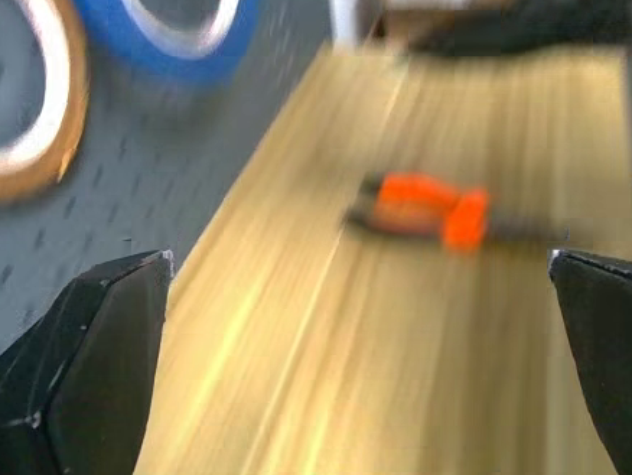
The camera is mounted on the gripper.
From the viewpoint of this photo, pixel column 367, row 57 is 21.3 inches away.
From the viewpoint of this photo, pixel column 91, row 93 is 10.5 inches away.
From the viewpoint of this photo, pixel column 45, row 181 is 9.7 inches away.
